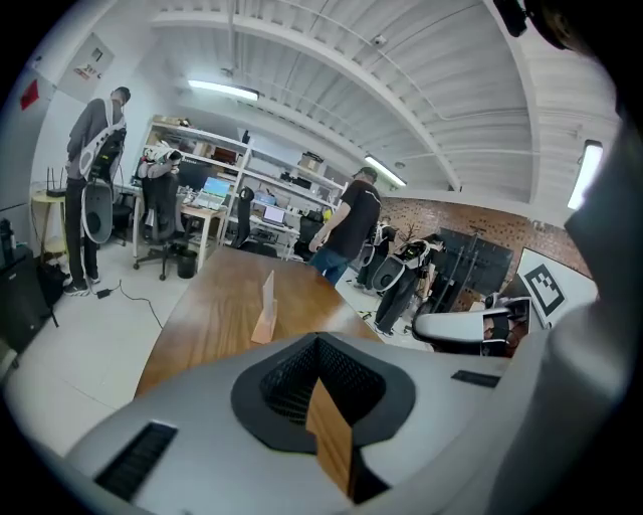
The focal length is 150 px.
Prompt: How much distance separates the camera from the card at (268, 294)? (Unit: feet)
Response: 1.0 ft

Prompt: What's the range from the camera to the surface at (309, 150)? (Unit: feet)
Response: 9.8 ft

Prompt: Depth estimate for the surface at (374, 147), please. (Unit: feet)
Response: 9.0 ft

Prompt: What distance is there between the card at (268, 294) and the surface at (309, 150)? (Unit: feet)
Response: 11.9 ft

